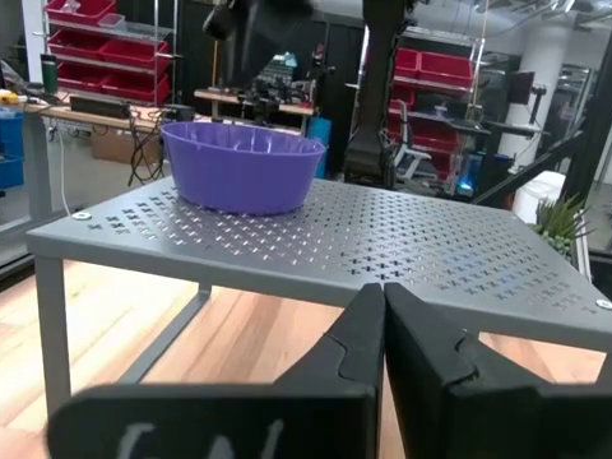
* **shallower of the spot at pixel x=184, y=309 and the spot at pixel x=300, y=72:** The spot at pixel x=184, y=309
* **the spot at pixel x=293, y=92 z distance from camera:** 430.4 cm
* **sensor-to-spot at pixel x=464, y=219 distance:** 34.4 cm
* **the spot at pixel x=143, y=61 range from camera:** 473.3 cm
* **the spot at pixel x=413, y=386/the spot at pixel x=189, y=353 farther from lens:** The spot at pixel x=189, y=353
